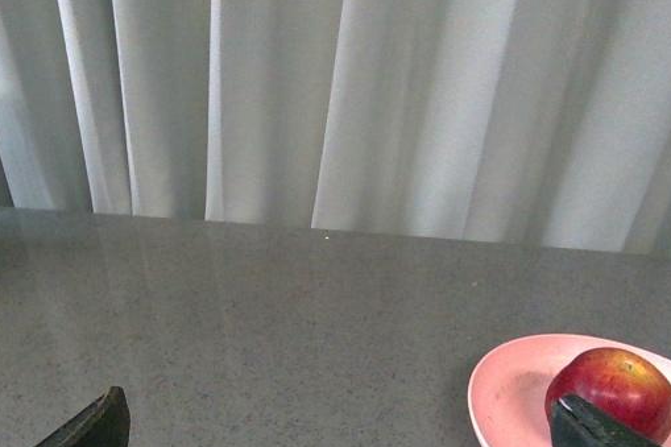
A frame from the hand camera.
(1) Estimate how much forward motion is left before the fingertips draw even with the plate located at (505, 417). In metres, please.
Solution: The plate located at (505, 417) is 0.245 m ahead.
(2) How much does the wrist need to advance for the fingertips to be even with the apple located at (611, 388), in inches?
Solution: Approx. 8.2 in.
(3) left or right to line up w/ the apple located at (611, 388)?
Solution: Right!
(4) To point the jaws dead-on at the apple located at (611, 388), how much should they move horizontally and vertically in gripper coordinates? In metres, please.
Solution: It's 0.220 m to the right and 0.168 m down in the gripper's frame.
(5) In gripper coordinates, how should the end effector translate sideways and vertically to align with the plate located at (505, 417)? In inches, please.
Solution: To center the plate located at (505, 417) on the tool axis, the gripper moves 6.7 in to the right and 9.0 in down.
